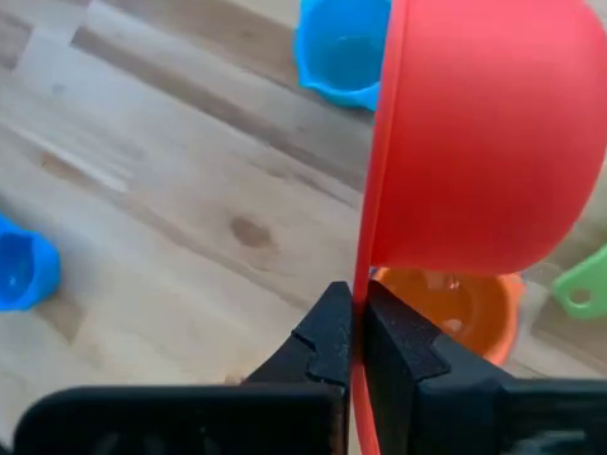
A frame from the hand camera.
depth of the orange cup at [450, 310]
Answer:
The orange cup at [450, 310] sits about 245 mm away.
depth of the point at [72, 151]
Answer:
The point at [72, 151] sits about 350 mm away.
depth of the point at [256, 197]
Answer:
The point at [256, 197] sits about 312 mm away.
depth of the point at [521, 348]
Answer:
The point at [521, 348] sits about 265 mm away.
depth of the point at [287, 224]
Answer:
The point at [287, 224] sits about 305 mm away.
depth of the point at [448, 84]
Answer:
The point at [448, 84] sits about 86 mm away.
